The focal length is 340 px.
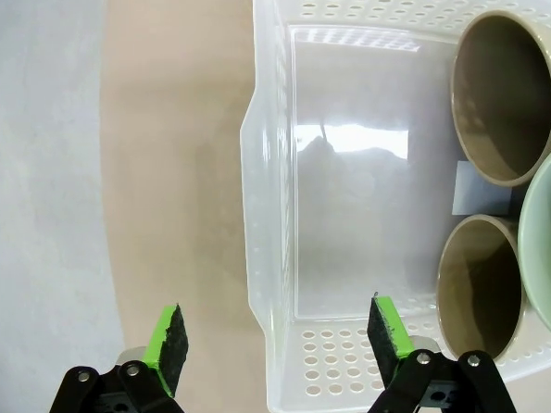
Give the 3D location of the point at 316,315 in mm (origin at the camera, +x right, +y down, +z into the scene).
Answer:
(28, 73, 217)

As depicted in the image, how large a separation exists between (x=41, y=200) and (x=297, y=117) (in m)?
0.991

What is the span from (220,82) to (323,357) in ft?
0.567

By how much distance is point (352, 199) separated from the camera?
0.646ft

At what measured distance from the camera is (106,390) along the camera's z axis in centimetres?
8.7

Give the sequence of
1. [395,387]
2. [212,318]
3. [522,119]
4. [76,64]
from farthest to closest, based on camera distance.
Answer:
[76,64]
[212,318]
[522,119]
[395,387]

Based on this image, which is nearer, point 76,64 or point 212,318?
point 212,318

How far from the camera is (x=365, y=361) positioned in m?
0.183

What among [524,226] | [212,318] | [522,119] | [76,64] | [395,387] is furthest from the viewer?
[76,64]

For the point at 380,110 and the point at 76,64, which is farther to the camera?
the point at 76,64

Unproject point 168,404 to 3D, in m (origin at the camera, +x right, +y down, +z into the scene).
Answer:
(-0.030, 0.056, 0.080)

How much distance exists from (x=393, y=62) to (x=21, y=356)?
62.84 inches

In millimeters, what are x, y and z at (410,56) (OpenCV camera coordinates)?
(80, -89, 173)

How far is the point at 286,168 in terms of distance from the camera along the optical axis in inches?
7.57

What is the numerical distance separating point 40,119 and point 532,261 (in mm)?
1096

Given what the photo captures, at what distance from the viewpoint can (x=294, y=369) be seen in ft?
0.586

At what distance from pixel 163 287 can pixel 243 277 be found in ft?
0.186

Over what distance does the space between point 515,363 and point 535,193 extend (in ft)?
0.330

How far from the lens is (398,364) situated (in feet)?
0.313

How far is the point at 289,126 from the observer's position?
187 mm

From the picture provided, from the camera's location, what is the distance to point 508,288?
0.187m

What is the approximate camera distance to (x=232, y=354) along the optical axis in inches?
8.97

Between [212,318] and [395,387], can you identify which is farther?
[212,318]
